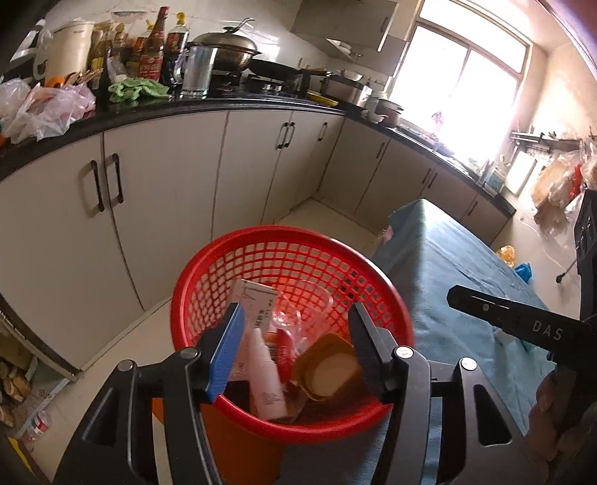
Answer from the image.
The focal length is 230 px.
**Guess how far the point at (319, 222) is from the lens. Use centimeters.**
165.9 centimeters

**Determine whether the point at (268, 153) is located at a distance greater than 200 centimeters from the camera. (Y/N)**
N

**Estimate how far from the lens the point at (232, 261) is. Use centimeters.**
23.4 centimeters

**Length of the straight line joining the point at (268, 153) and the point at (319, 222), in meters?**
0.812 meters

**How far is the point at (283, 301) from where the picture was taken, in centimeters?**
27.8 centimeters

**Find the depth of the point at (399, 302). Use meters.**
0.214 meters

